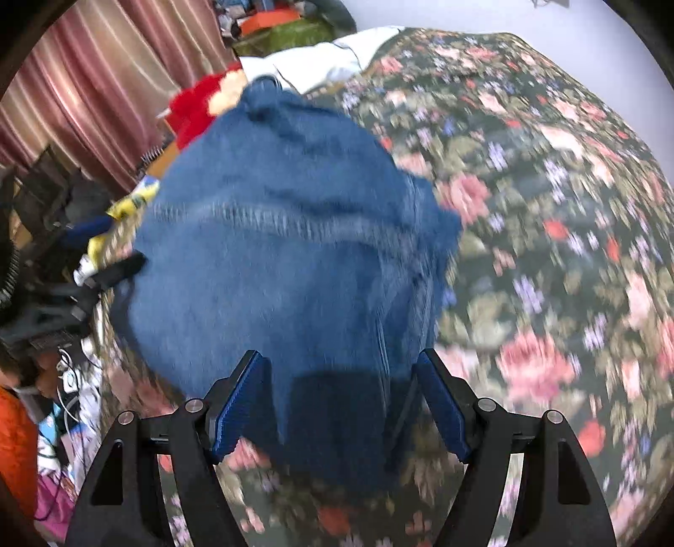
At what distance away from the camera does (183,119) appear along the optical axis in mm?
340

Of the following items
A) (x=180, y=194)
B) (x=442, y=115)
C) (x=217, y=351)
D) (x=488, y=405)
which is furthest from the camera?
(x=442, y=115)

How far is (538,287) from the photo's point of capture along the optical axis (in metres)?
0.124

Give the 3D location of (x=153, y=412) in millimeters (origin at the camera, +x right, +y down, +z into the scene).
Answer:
(-162, 112, 161)

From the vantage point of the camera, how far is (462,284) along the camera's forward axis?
0.151 meters

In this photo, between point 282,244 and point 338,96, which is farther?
point 338,96

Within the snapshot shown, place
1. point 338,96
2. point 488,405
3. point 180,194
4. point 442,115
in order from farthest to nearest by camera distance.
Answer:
point 338,96
point 442,115
point 180,194
point 488,405

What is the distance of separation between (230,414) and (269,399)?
4.3 centimetres

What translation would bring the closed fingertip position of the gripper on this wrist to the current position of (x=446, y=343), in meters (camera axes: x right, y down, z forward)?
(0.060, -0.003, 0.009)

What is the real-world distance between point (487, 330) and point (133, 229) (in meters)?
0.324

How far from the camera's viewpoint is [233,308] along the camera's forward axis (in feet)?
0.399

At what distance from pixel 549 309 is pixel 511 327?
2.8cm

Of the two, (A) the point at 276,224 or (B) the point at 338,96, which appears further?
(B) the point at 338,96

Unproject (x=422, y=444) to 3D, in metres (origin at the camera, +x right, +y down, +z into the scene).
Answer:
(0.042, 0.081, 0.108)

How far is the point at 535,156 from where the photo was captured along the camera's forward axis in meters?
0.152

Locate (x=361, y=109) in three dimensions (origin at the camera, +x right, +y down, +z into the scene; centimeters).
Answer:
(2.4, -20.0, 24.6)

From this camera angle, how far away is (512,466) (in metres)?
0.091

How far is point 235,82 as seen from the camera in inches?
13.31

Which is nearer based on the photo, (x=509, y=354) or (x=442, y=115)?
(x=509, y=354)

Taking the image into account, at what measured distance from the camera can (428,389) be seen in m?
0.092

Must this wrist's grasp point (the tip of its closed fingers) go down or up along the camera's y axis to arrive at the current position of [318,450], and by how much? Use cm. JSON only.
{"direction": "down", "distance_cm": 4.5}

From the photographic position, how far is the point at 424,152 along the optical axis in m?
0.214

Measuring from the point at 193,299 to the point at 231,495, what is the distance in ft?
0.458

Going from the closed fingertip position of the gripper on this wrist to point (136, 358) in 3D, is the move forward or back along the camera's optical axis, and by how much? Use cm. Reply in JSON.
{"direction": "forward", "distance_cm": 5.1}

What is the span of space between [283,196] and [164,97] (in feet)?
5.440

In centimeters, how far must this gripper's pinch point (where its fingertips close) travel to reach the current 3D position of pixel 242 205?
9.8

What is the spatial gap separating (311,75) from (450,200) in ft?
1.252
